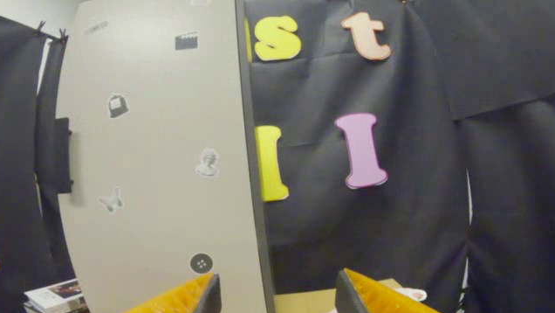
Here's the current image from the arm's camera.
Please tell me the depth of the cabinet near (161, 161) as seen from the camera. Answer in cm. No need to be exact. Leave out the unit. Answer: 26
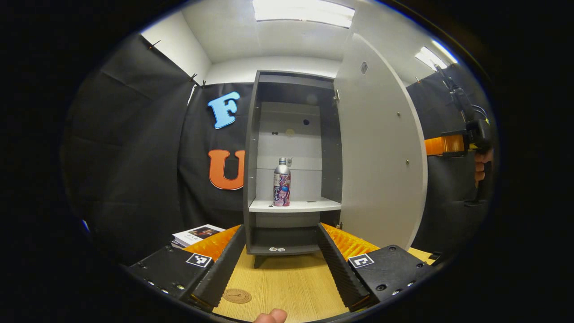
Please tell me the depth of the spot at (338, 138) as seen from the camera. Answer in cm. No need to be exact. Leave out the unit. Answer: 56
